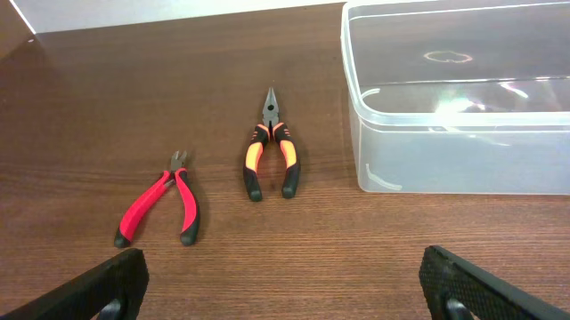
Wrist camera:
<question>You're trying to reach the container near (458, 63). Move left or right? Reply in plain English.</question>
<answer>That's right.</answer>
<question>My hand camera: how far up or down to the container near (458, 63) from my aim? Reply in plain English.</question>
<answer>Offset is 1.1 inches up.</answer>
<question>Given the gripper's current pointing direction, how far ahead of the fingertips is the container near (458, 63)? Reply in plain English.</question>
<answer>Something like 10.4 inches.</answer>
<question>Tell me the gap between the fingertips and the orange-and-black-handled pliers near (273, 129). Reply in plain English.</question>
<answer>The gap is 8.7 inches.</answer>
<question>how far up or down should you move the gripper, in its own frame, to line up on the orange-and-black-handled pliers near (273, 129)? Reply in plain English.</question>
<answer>It's 1.3 inches down in the gripper's frame.</answer>
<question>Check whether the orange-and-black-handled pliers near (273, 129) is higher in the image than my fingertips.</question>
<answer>Yes.</answer>
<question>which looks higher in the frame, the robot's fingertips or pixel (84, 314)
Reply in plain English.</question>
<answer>In the frame, the robot's fingertips appear higher than pixel (84, 314).</answer>
